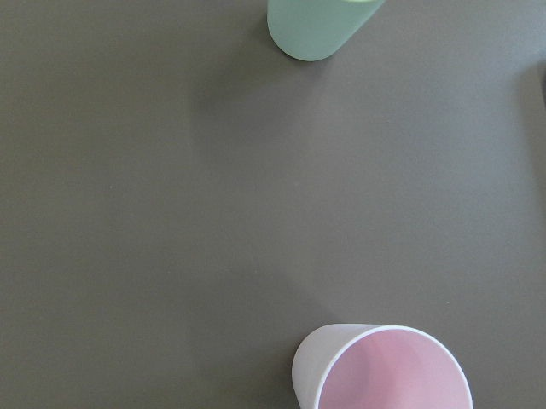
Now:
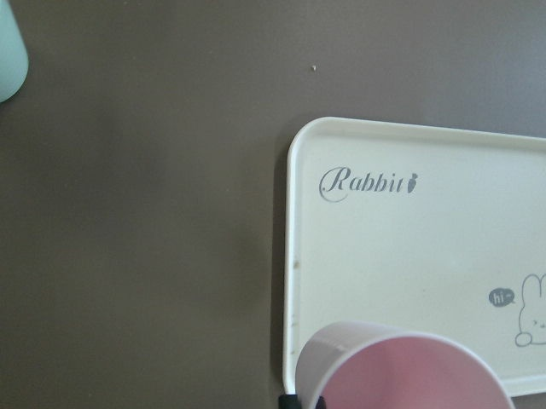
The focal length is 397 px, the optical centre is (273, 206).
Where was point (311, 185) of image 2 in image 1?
out of view
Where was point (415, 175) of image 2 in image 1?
out of view
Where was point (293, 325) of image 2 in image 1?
out of view
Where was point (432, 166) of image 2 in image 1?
out of view
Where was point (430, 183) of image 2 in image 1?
out of view
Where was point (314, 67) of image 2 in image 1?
out of view
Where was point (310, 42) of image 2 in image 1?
out of view
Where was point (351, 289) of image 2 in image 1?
out of view
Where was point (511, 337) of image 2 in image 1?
out of view
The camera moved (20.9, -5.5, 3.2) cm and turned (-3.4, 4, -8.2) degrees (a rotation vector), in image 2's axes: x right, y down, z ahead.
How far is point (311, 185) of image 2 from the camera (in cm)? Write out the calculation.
Same point in image 1: out of view, so can't triangulate
Depth by eye: about 30.5 cm
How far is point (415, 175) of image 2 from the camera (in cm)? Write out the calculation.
Same point in image 1: out of view, so can't triangulate
Depth by eye: about 33.1 cm
